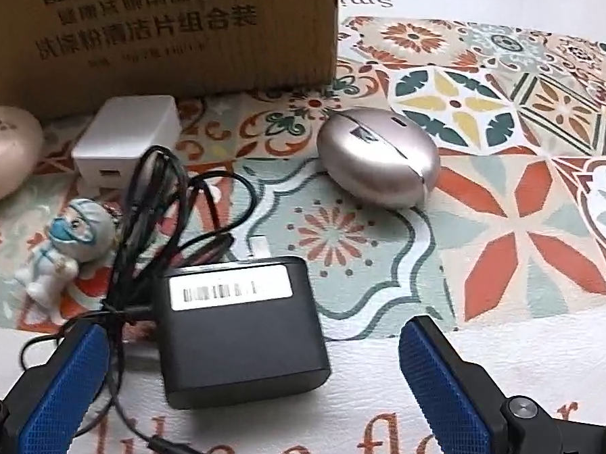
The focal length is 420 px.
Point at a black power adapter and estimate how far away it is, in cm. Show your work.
Position in the image: (243, 329)
Opposite edges: (158, 343), (319, 320)
Apparent size = √((319 − 158)² + (343 − 320)²) = 163 px
Real size ≈ 4.9 cm
Depth = focal length × real size / apparent size = 420 × 4.9 / 163 = 12.6 cm
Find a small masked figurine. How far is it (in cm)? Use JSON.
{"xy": [67, 244], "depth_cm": 15.8}
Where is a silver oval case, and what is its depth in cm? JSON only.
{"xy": [378, 157], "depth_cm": 16.5}
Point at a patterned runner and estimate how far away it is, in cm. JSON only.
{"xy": [584, 163], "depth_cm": 18.8}
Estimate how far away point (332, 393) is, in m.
0.130
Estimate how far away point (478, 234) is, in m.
0.166
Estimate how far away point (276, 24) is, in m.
0.214
